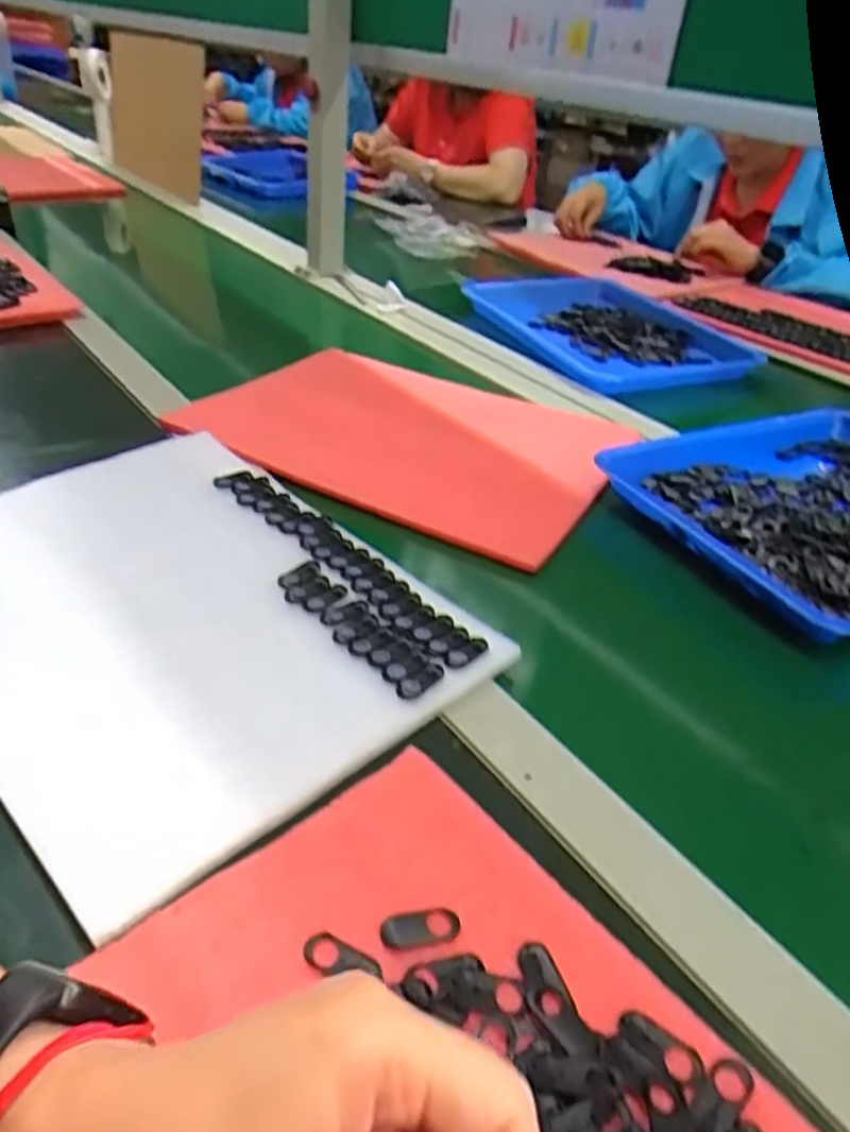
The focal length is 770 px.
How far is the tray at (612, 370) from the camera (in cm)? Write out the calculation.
Endpoints: (461, 284), (765, 362)
Physical size ~ 41.2 cm
Apparent size = sqrt((765 - 461)**2 + (362 - 284)**2) = 314 px
Distance = focal length * physical size / apparent size = 770 * 41.2 / 314 = 101.0 cm
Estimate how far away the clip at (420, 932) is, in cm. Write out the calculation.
Endpoints: (380, 936), (460, 922)
Physical size ~ 3.3 cm
Apparent size = sqrt((460 - 380)**2 + (936 - 922)**2) = 81 px
Distance = focal length * physical size / apparent size = 770 * 3.3 / 81 = 31.4 cm
